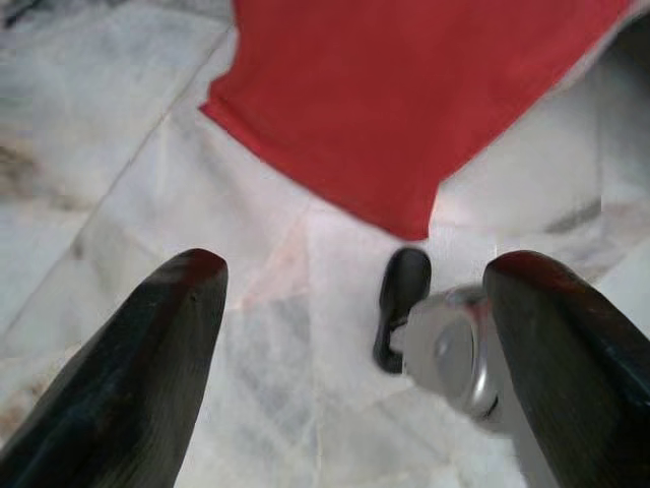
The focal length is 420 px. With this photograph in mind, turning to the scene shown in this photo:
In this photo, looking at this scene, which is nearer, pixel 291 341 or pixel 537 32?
pixel 537 32

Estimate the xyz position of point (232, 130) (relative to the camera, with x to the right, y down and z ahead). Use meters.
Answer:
(-0.140, -0.163, 0.604)

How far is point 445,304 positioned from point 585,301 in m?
0.240

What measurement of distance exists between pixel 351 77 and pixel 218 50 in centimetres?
30.0

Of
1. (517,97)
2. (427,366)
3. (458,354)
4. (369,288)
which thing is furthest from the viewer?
(369,288)

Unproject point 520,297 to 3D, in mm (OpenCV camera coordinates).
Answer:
(40, 12, 85)

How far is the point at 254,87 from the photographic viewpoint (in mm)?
516

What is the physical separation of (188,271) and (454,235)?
22.90 inches

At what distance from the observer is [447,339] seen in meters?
0.284

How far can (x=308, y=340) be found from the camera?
0.625 m

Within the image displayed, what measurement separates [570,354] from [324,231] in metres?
0.558

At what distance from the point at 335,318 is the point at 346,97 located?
326 millimetres

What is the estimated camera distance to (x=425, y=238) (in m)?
0.610

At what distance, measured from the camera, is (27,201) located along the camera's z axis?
634 millimetres

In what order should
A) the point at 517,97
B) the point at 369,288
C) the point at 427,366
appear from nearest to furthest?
the point at 427,366
the point at 517,97
the point at 369,288

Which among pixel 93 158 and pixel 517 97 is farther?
pixel 93 158

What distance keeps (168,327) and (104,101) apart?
0.685 meters

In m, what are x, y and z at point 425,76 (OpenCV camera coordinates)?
(0.092, -0.155, 0.385)

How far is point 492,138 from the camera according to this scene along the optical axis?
1.416ft

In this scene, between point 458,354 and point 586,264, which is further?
point 586,264

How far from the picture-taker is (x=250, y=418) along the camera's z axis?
24.75 inches

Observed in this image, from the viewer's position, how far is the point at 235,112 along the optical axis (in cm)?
57.5

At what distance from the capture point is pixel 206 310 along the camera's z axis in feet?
0.283
